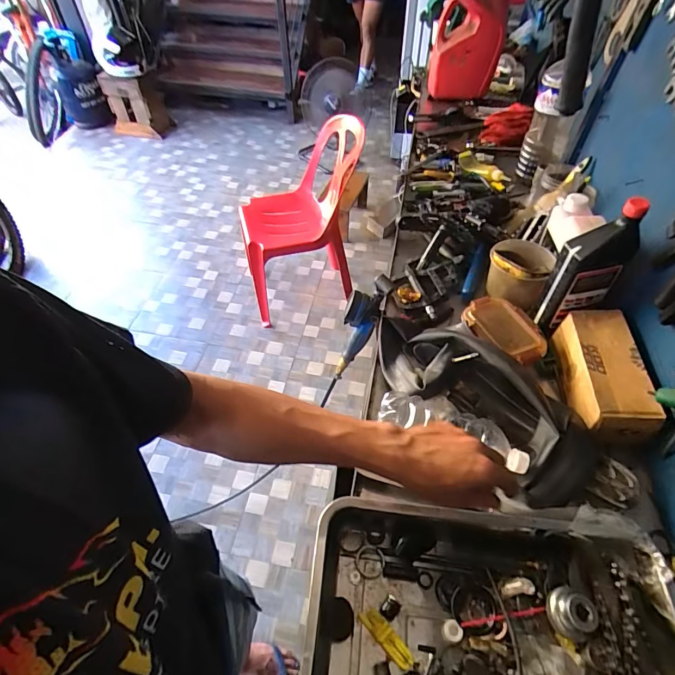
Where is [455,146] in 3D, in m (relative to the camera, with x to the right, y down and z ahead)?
(0.341, -0.550, 1.190)

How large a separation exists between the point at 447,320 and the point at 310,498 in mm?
902

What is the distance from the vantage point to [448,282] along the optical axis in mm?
832

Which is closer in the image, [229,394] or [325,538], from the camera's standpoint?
[229,394]

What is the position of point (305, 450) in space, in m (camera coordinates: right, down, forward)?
(-0.034, 0.120, 0.438)

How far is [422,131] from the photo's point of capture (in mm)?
1228

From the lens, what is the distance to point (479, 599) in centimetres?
47.2

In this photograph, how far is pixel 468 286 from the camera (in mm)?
842

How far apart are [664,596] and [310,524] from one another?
108.4 cm

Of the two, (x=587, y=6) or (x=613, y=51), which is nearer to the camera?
(x=587, y=6)

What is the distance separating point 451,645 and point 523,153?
1059 millimetres

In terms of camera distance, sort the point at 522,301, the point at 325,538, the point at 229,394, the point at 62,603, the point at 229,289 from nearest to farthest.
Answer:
the point at 62,603
the point at 229,394
the point at 325,538
the point at 522,301
the point at 229,289

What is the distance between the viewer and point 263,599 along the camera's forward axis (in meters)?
1.215

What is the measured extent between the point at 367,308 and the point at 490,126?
0.800 meters

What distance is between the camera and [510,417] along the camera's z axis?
659 millimetres

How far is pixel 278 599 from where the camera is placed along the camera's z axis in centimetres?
121.3

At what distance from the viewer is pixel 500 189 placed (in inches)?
42.35

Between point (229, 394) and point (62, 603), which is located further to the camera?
point (229, 394)

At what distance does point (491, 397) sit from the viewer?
0.677 m

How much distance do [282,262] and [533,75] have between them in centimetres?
129.3

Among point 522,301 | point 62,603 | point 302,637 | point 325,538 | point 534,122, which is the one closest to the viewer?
point 62,603

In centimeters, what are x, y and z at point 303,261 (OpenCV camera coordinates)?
(-17.5, -39.0, 212.2)

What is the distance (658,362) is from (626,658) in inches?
16.02
